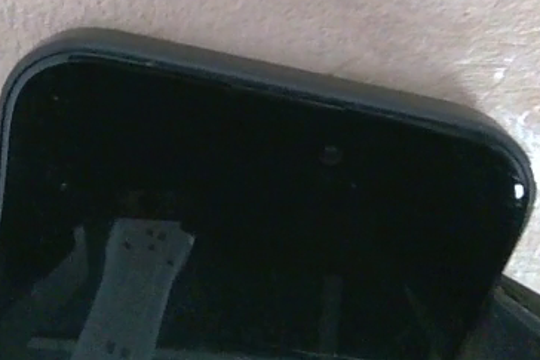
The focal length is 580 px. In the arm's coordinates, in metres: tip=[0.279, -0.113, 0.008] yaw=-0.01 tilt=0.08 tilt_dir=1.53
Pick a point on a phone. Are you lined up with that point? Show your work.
Phone: pixel (249, 255)
Going straight down, the gripper lands at: (219, 303)
Offset right in the picture ≈ 0.004 m
Offset up in the picture ≈ 0.013 m
Picture right, in the arm's axes = (cos(yaw), sin(yaw)) = (cos(-0.01), sin(-0.01)) = (1.000, -0.010)
Picture up, in the arm's axes = (-sin(yaw), cos(yaw)) = (0.010, 1.000)
Move = offset right × picture right + offset up × picture up = 0.004 × (1.000, -0.010) + 0.013 × (0.010, 1.000) = (0.004, 0.013) m
Target = tip + move = (0.279, -0.113) + (0.004, 0.013) = (0.283, -0.100) m
Length of the move = √(0.004² + 0.013²) = 0.014 m
Lined up (within 0.02 m)? 0.014 < 0.02, so yes
